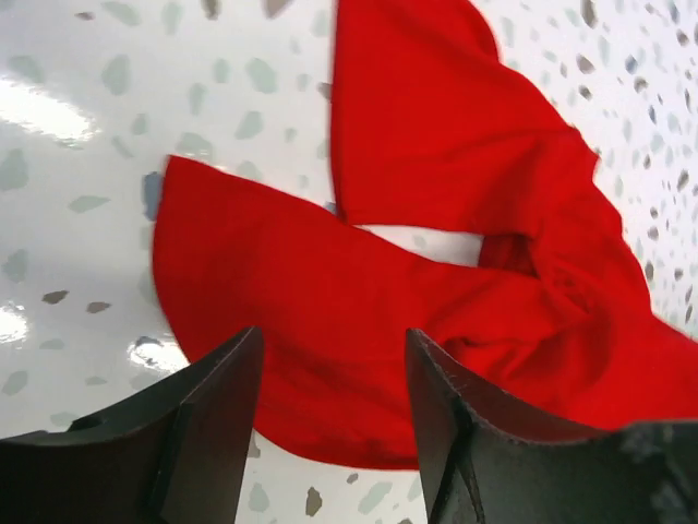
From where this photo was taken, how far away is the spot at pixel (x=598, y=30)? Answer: 33.2 cm
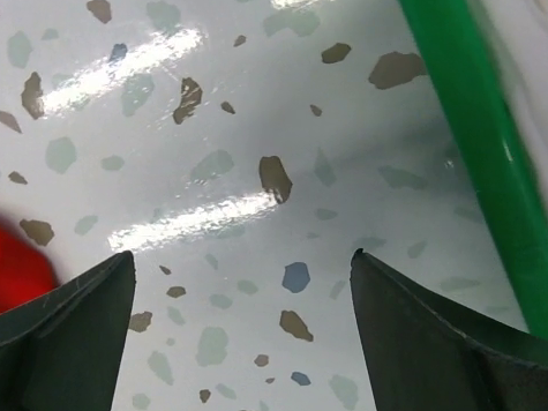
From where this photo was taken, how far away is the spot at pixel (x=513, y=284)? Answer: 11.5 cm
